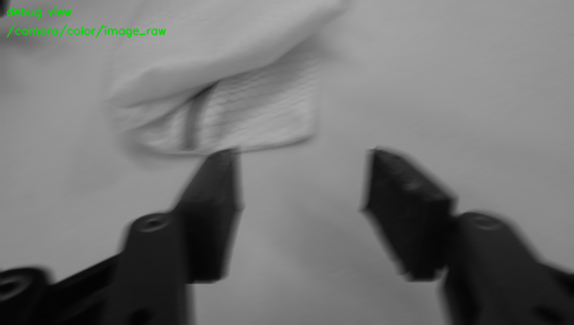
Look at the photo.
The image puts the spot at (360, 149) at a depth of 16.6 cm.
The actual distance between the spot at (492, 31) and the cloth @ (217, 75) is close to 18.9 cm.
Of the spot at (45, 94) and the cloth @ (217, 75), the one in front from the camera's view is the cloth @ (217, 75).
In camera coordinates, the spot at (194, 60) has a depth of 16.6 cm.
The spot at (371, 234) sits 14.1 cm from the camera.
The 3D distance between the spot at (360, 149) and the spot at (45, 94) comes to 24.4 cm.
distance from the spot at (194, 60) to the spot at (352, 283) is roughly 14.3 cm
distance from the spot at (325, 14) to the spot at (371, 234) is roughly 13.3 cm
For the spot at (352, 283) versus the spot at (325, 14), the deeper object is the spot at (325, 14).
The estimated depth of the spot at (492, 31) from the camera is 20.2 cm.
